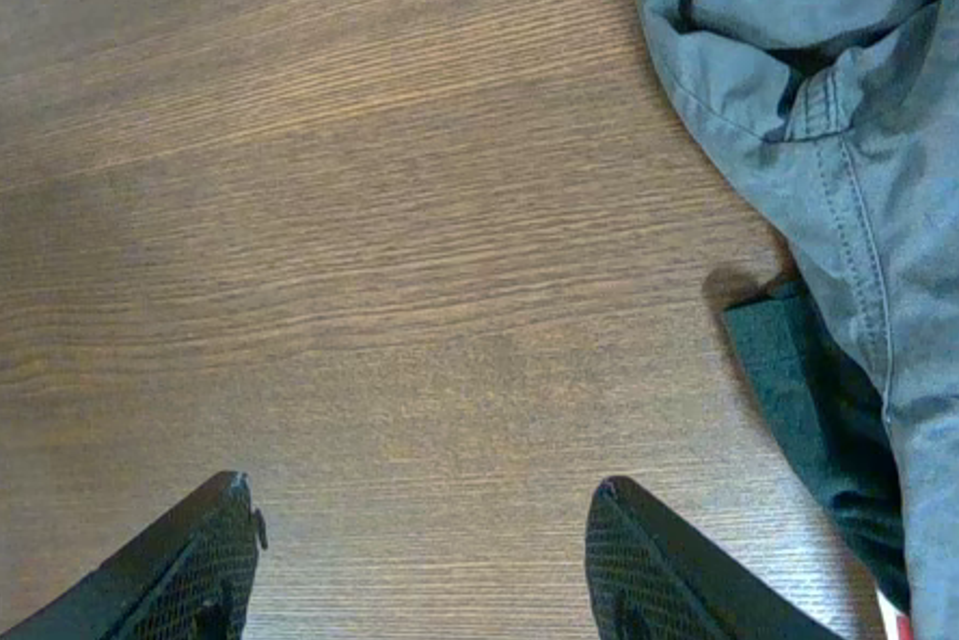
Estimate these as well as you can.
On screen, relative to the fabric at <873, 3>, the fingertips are lower.
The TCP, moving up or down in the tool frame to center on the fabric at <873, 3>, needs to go 50 millimeters up.
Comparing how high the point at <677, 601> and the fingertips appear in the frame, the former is lower.
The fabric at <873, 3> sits 243 millimeters from the gripper's fingertips.
